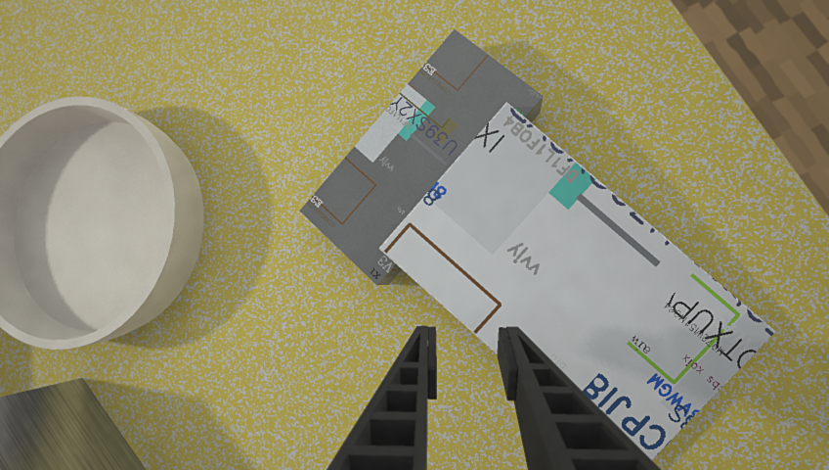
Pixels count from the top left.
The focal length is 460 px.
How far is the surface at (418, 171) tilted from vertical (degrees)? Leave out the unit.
90
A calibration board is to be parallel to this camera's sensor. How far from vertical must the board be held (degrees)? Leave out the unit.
77
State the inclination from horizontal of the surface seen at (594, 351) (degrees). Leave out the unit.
9
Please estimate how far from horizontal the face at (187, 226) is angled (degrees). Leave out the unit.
85
